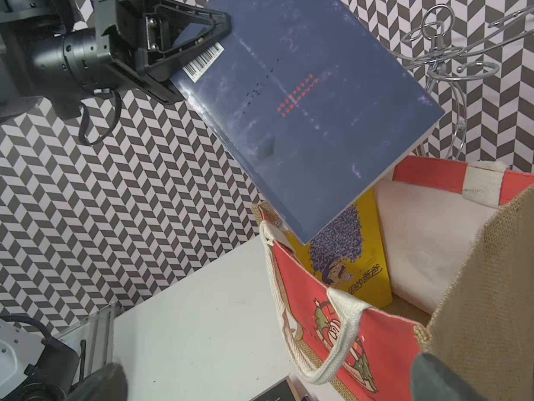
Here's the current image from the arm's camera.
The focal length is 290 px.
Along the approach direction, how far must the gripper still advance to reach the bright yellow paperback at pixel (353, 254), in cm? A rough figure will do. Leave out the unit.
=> 28
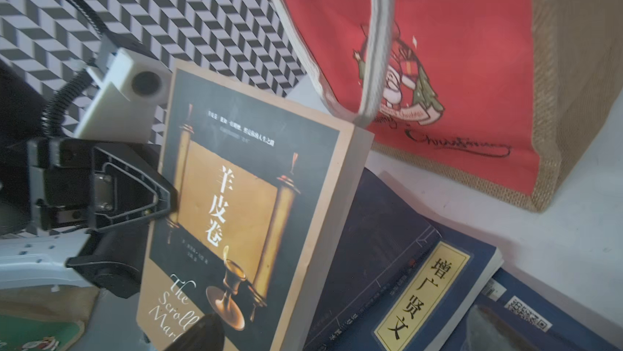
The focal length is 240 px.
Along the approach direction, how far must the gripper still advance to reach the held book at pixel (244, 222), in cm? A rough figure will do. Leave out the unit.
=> 6
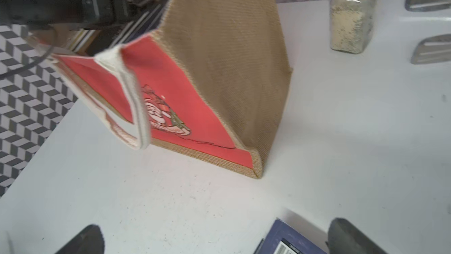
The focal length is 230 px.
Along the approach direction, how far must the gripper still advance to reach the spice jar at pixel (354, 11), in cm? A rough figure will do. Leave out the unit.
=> 27
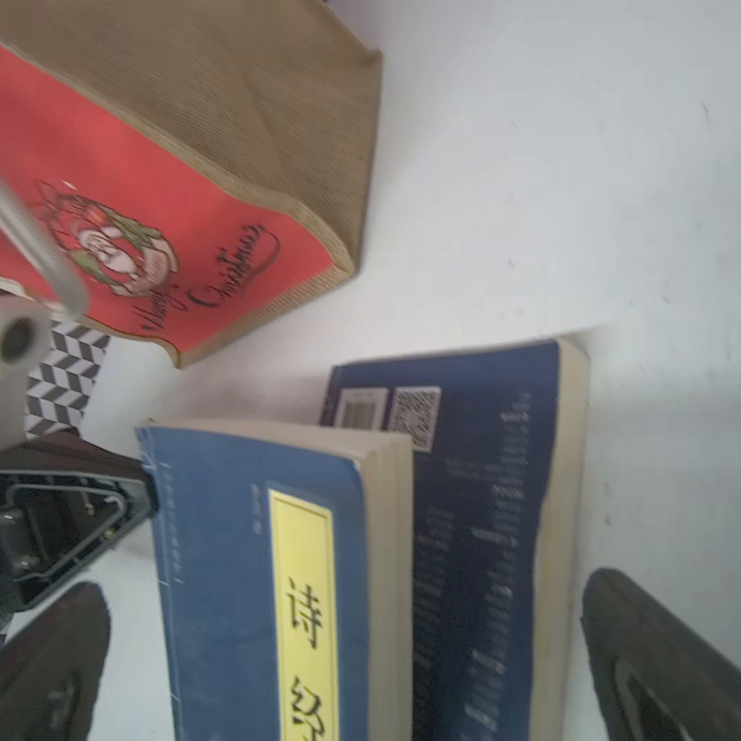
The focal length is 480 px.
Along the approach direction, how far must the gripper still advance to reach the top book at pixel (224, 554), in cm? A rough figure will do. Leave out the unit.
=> 4
